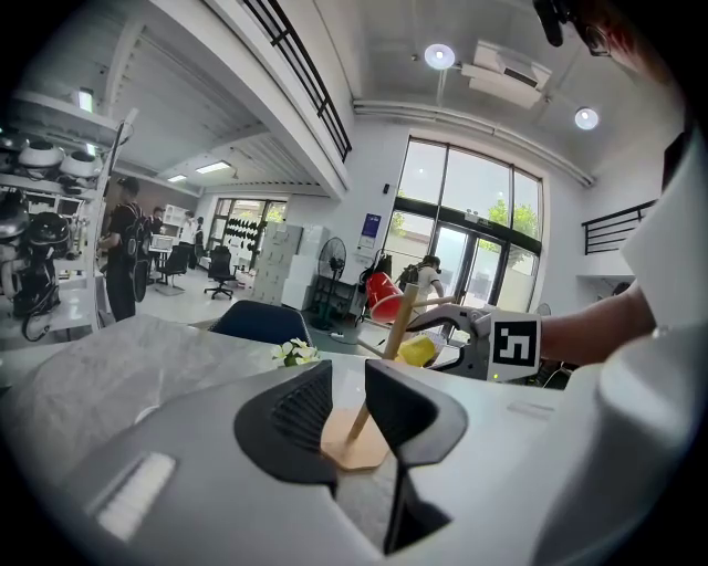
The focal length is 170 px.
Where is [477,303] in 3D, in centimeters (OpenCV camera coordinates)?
(271.7, 50.8, 301.8)

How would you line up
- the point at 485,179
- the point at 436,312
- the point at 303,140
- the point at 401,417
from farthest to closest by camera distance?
the point at 485,179, the point at 303,140, the point at 436,312, the point at 401,417

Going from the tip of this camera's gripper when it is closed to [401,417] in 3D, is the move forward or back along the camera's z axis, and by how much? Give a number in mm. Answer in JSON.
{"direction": "back", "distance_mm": 47}

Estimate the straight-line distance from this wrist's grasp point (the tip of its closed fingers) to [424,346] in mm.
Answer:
213

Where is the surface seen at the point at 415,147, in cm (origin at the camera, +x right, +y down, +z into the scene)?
(158.0, -317.2, 322.0)

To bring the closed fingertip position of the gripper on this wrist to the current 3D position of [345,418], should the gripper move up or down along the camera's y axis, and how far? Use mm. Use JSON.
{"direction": "down", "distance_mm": 263}

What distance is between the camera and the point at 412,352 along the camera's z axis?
260mm

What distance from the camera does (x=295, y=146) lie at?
171.1 cm

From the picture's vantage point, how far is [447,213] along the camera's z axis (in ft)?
10.10

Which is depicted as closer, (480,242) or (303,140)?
(303,140)

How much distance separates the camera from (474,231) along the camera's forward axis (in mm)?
2959

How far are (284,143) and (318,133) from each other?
1.533 feet

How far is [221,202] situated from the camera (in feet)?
14.07

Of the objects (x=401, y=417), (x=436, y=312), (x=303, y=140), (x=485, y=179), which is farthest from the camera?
(x=485, y=179)

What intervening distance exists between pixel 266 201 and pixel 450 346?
594.5cm

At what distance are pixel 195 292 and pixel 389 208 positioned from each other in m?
4.44

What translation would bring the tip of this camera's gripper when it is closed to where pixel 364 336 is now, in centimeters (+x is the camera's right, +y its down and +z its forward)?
(24.2, 89.6, 256.8)

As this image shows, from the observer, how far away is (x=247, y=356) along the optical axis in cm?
43.7

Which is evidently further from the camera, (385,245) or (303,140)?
(385,245)

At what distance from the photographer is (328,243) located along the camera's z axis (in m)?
3.28

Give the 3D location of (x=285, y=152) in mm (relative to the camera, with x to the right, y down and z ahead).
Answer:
(-1044, -2111, 2255)

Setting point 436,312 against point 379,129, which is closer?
point 436,312

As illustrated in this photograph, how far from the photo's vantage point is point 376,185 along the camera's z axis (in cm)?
320.1

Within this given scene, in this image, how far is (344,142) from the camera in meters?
2.99

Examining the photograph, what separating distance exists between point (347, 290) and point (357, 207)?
1.72m

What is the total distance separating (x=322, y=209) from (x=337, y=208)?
35.4 centimetres

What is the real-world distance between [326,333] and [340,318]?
25.64 inches
